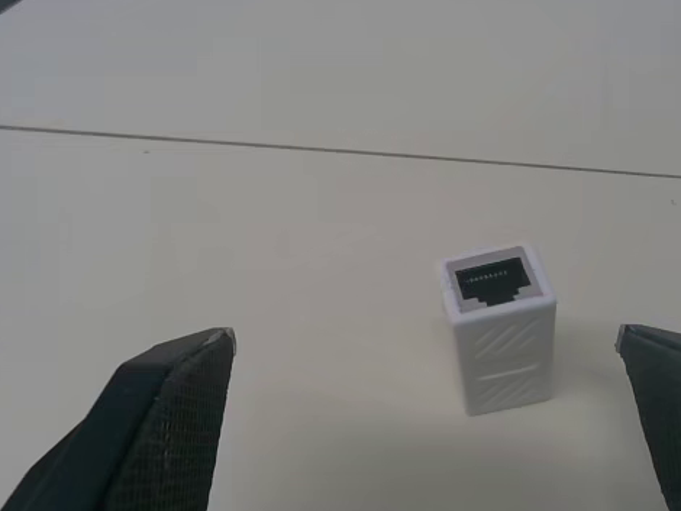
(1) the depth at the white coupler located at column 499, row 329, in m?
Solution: 0.118m
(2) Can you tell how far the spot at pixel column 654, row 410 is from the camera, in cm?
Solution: 8.4cm
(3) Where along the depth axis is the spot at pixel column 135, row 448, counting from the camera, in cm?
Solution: 6.3cm
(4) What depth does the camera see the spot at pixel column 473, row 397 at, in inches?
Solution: 5.2in
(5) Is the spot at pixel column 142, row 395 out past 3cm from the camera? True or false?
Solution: true
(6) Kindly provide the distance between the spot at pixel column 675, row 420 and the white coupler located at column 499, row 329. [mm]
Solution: 44mm
